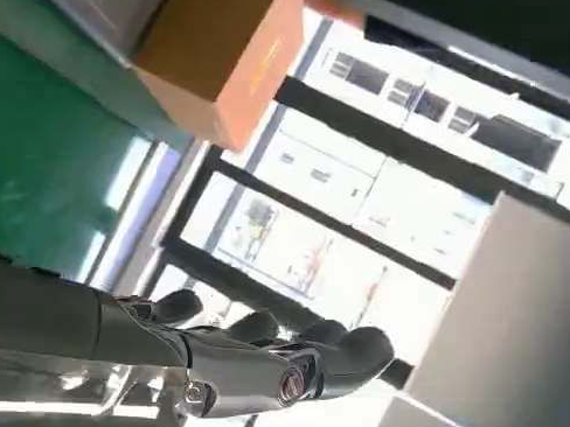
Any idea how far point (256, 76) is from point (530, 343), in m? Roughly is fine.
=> 2.40 m.
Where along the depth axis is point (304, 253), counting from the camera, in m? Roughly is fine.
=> 3.07 m.
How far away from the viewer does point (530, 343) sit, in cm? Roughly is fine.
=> 253 cm.
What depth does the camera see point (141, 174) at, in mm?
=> 816 mm.
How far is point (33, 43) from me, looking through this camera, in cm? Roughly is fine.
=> 42 cm.
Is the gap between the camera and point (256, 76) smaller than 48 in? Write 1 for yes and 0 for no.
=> 1
